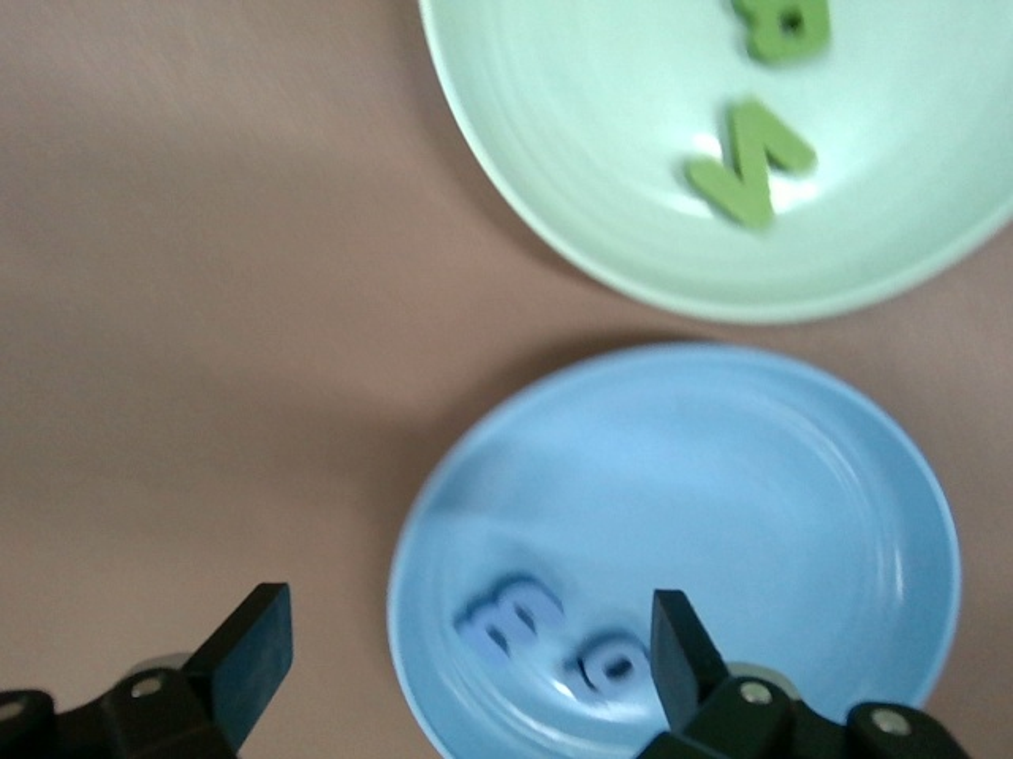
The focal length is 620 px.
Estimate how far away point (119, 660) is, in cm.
24.4
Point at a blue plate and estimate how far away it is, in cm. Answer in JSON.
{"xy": [730, 475], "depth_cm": 22.2}
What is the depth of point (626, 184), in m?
0.191
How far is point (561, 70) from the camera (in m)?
0.184
